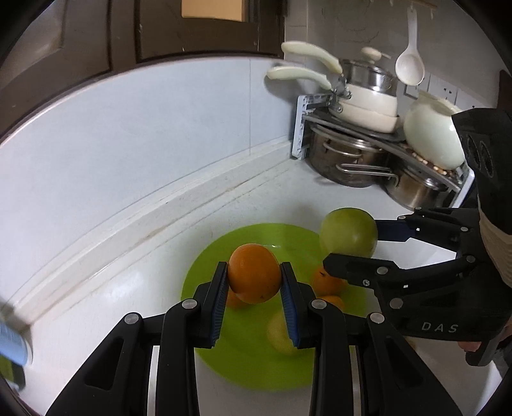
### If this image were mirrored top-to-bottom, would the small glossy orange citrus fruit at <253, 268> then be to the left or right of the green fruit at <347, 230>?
left

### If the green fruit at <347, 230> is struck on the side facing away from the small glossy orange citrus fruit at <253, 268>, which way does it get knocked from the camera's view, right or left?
left

